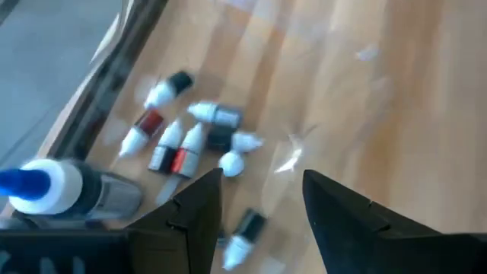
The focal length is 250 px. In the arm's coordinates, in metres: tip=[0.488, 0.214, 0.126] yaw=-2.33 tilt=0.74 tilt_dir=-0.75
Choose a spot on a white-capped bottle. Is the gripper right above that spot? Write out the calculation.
White-capped bottle: at (185, 164)
Going straight down, the gripper lands at: (259, 208)
Error right in the image ≈ -0.059 m
Error up in the image ≈ 0.032 m
Image right, in the arm's axes = (cos(yaw), sin(yaw)) = (cos(-2.33), sin(-2.33)) = (-0.688, -0.725)
Image up, in the arm's axes = (-sin(yaw), cos(yaw)) = (0.725, -0.688)
Move = error right × image right + error up × image up = -0.059 × (-0.688, -0.725) + 0.032 × (0.725, -0.688) = (0.064, 0.021) m
New position = tip + move = (0.488, 0.214) + (0.064, 0.021) = (0.552, 0.235) m
Length of the move = √(0.064² + 0.021²) = 0.067 m
Lined up (within 0.02 m)? 0.067 ≥ 0.02, so no
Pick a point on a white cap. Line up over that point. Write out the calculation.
White cap: at (230, 163)
Going straight down, the gripper lands at: (259, 208)
Error right in the image ≈ -0.022 m
Error up in the image ≈ 0.034 m
Image right, in the arm's axes = (cos(yaw), sin(yaw)) = (cos(-2.33), sin(-2.33)) = (-0.688, -0.725)
Image up, in the arm's axes = (-sin(yaw), cos(yaw)) = (0.725, -0.688)
Move = error right × image right + error up × image up = -0.022 × (-0.688, -0.725) + 0.034 × (0.725, -0.688) = (0.040, -0.007) m
New position = tip + move = (0.488, 0.214) + (0.040, -0.007) = (0.528, 0.207) m
Length of the move = √(0.040² + (-0.007)²) = 0.041 m
Lined up to begin with (within 0.02 m)? 0.041 ≥ 0.02, so no
